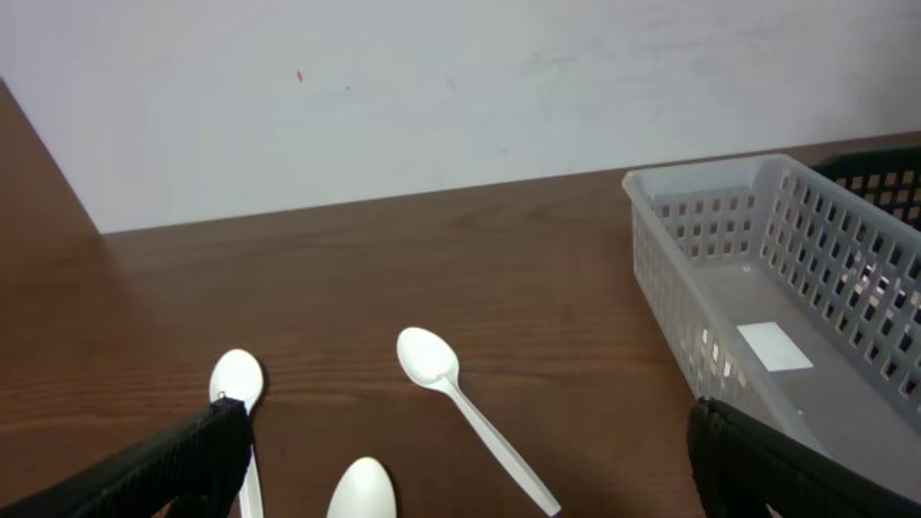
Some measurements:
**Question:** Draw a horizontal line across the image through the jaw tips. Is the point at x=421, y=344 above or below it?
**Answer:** Above

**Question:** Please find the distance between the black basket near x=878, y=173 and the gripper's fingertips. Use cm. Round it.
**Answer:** Approx. 41 centimetres

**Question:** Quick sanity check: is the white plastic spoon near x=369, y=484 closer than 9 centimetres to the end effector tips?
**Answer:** No

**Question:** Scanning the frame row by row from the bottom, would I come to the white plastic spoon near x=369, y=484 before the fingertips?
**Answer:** Yes

